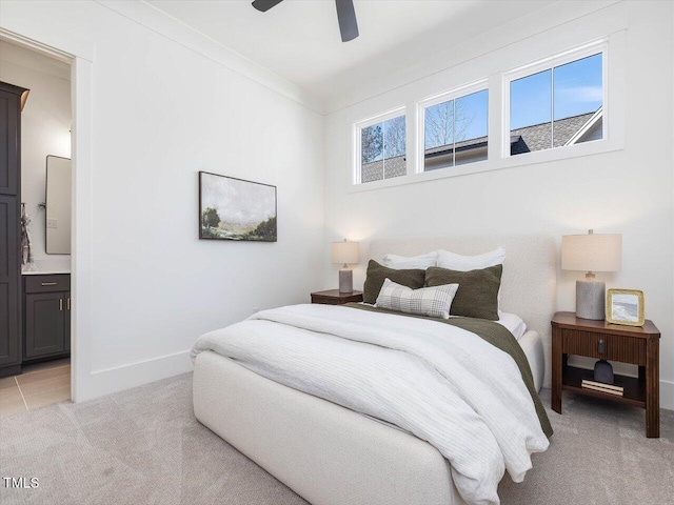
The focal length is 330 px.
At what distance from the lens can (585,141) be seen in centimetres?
267

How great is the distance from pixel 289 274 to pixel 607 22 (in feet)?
11.8

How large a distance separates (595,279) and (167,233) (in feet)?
11.2

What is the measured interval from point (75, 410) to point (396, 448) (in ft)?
7.51

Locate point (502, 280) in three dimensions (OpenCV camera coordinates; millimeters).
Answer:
(1408, 237, 2826)

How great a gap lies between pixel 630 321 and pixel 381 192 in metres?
2.46

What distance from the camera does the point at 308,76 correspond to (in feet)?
12.4

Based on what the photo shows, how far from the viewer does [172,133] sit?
2.90 metres

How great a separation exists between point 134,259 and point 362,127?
2934 mm

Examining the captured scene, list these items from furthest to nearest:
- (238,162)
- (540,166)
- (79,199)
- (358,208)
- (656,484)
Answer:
(358,208)
(238,162)
(540,166)
(79,199)
(656,484)

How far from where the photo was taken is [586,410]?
223 cm

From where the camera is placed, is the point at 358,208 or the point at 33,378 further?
the point at 358,208

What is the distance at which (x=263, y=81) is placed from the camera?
11.9 feet

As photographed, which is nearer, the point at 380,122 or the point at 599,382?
the point at 599,382

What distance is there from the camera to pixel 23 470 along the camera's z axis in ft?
5.27

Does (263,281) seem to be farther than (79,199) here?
Yes

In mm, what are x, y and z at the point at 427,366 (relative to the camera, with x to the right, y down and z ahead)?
(364, 461, 1344)

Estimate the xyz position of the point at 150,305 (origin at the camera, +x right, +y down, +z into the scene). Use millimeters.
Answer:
(-1558, 443, 2773)

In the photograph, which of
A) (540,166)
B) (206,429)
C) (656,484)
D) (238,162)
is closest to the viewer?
(656,484)

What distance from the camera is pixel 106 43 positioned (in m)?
2.52

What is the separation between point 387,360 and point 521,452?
0.58m

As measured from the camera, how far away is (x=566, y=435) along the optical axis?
1.92 metres

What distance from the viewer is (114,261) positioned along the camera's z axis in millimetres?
2557
